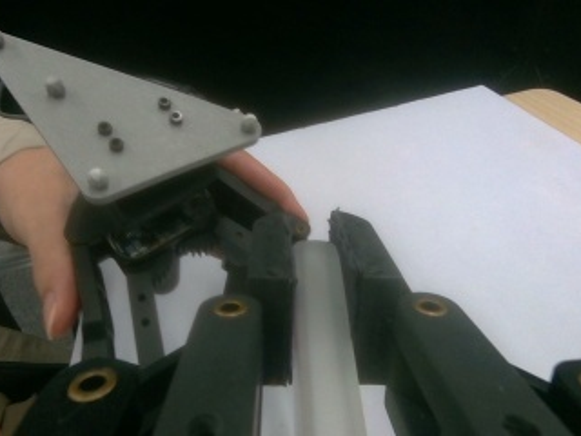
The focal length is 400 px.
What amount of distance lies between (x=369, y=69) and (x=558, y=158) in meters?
0.67

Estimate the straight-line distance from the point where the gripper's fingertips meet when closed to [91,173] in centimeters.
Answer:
7.1

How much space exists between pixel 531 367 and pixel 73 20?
79.5 cm

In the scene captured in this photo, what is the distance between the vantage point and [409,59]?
3.410 feet

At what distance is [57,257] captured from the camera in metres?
0.16

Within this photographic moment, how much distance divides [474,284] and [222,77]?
690 millimetres

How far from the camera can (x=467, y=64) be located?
1155 mm

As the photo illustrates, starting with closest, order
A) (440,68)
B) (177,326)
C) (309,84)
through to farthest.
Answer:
(177,326), (309,84), (440,68)

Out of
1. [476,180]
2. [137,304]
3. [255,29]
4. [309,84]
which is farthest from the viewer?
[309,84]

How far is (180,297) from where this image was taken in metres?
0.32

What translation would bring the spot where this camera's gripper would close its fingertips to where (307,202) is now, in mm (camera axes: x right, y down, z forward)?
(12, -22, 277)

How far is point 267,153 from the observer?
18.28 inches

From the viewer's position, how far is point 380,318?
0.08m

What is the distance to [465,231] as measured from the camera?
1.110ft

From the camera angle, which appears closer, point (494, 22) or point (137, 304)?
point (137, 304)

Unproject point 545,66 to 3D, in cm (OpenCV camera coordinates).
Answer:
(79.6, -47.5, 125.9)

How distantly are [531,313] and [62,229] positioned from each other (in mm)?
289

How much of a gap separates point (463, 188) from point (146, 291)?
31.9 centimetres

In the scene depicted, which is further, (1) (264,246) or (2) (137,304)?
(2) (137,304)

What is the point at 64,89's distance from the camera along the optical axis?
0.425 ft

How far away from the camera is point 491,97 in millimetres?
503

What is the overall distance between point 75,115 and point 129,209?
4.4 centimetres

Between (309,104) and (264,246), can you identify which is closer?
(264,246)

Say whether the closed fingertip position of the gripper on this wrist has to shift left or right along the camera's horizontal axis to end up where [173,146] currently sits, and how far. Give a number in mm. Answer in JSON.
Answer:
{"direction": "left", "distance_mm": 45}

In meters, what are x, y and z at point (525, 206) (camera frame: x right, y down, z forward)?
(0.205, -0.010, 0.352)

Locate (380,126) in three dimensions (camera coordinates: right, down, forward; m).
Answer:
(0.108, -0.111, 0.480)

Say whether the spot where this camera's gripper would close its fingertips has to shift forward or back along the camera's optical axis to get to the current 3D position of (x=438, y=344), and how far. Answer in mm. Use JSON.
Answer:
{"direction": "back", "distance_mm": 49}
